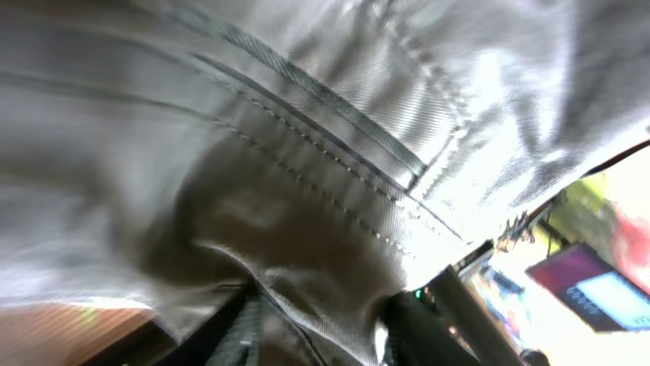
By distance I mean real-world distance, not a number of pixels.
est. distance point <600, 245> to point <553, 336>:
0.47 meters.
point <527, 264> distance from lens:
1.41 meters.
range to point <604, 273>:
1.20 meters.
